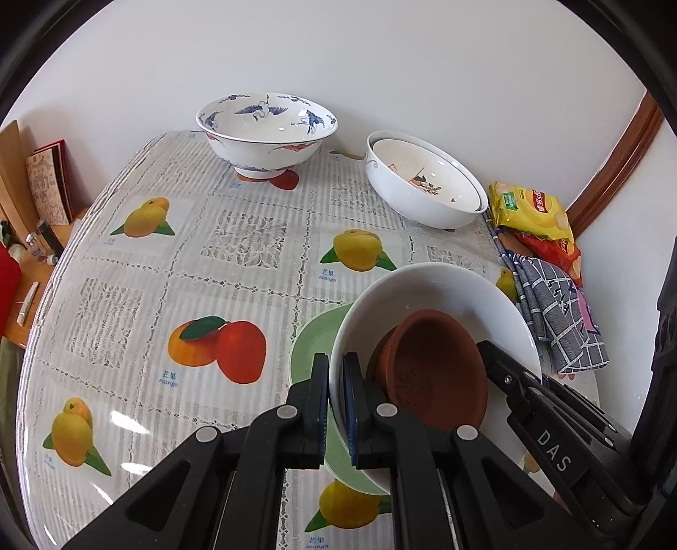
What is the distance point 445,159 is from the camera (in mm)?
373

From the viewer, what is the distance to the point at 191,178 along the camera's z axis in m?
0.28

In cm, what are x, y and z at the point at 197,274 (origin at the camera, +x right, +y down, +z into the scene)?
(-12.7, -1.9, 21.8)

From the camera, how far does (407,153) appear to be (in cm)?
37.5

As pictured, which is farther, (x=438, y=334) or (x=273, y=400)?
(x=273, y=400)

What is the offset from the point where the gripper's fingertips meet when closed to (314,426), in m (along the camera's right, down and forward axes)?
(-0.006, 0.007, -0.057)

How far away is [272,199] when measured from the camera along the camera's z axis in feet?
0.96

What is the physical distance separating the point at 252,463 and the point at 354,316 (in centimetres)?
7.4

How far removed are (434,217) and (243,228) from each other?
0.23 m

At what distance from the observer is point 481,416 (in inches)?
4.53

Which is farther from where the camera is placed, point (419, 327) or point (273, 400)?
point (273, 400)

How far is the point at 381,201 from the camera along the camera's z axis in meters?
0.35

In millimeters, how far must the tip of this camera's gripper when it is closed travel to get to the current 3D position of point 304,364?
46

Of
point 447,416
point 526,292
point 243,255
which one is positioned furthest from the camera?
point 526,292

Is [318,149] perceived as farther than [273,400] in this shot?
Yes

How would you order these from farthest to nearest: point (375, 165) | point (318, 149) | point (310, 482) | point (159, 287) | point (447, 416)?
point (318, 149)
point (375, 165)
point (159, 287)
point (310, 482)
point (447, 416)

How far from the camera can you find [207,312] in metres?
0.20

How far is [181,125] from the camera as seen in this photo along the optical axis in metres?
0.33

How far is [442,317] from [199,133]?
456mm

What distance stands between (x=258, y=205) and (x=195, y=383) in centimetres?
20.5

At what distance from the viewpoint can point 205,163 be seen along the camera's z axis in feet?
0.98

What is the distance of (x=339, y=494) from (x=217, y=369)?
137 millimetres

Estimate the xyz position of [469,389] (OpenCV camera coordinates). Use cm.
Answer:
(7.8, 5.4, 12.8)

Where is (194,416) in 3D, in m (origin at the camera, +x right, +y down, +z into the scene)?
(-0.105, 0.092, 0.160)

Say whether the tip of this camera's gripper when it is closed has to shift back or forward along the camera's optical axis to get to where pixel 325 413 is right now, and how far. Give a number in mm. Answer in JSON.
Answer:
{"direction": "back", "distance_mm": 50}

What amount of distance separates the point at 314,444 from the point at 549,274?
0.45 meters

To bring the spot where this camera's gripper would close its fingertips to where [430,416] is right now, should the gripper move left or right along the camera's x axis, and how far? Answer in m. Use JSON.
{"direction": "right", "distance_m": 0.053}
